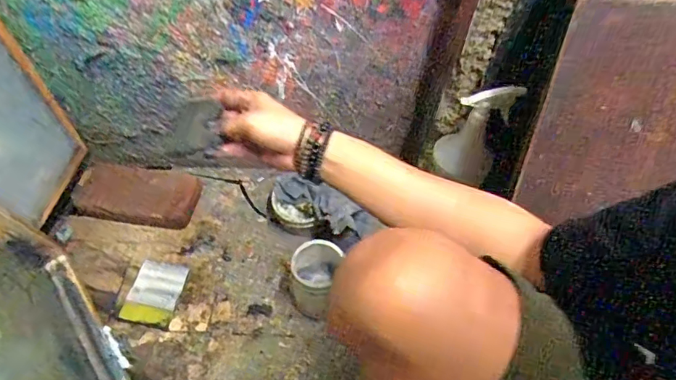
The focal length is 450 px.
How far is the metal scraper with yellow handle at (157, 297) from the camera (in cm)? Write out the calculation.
Edges: (166, 263), (140, 323)
True size ≈ 13.5 cm
Size in pixels = √((166 - 140)² + (323 - 263)²) = 65 px
Distance from the camera = focal length × true size / size in pixels = 450 × 13.5 / 65 = 93.5 cm
